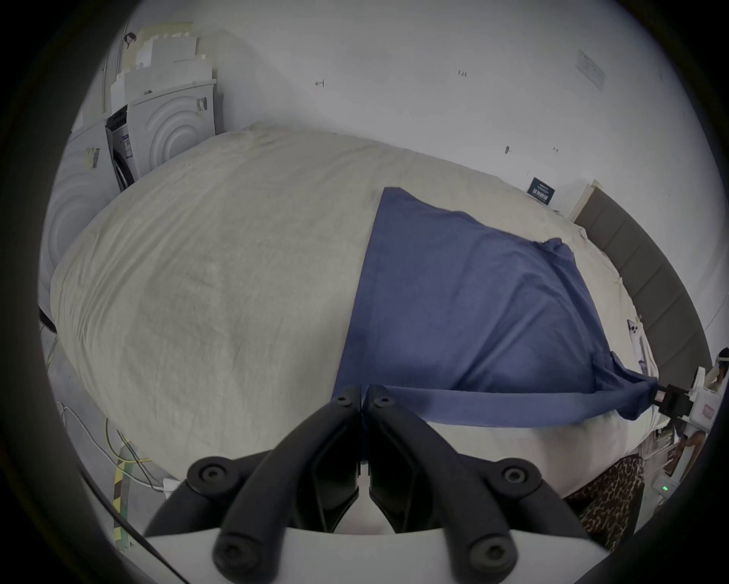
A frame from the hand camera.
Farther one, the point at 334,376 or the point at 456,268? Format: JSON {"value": "point at 456,268"}
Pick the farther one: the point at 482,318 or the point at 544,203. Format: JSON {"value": "point at 544,203"}
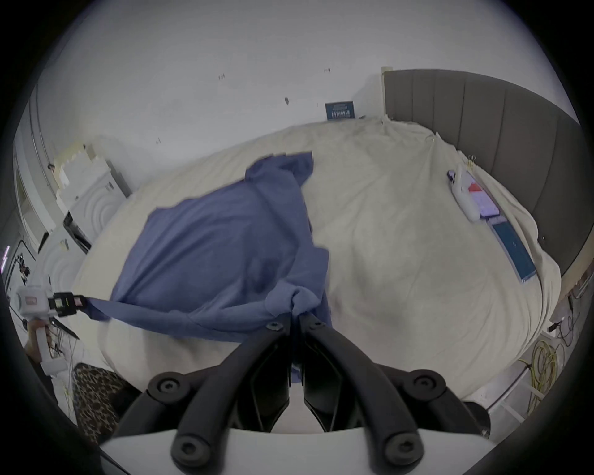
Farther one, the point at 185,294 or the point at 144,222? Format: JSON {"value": "point at 144,222"}
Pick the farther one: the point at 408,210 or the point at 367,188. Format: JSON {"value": "point at 367,188"}
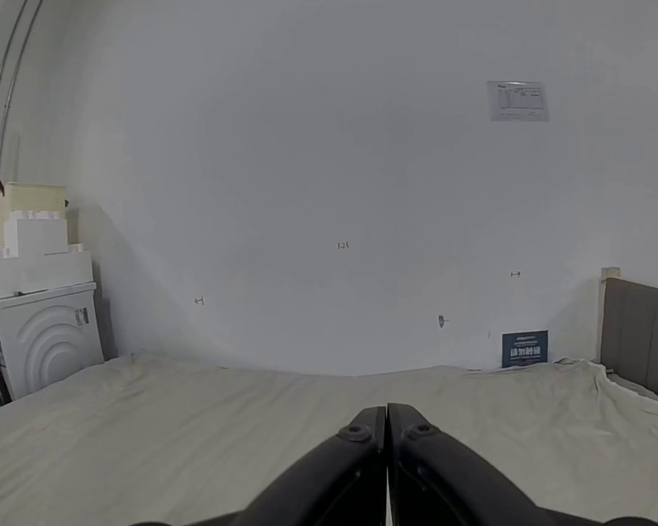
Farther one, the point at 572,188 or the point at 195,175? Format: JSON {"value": "point at 195,175"}
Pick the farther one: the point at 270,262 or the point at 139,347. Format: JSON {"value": "point at 139,347"}
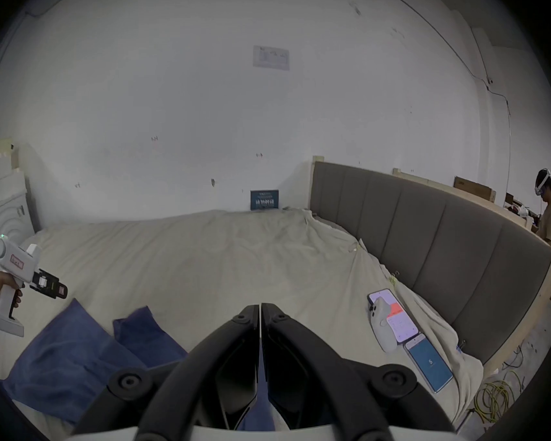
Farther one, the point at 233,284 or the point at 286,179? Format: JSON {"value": "point at 286,179"}
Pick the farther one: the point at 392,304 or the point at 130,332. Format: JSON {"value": "point at 392,304"}
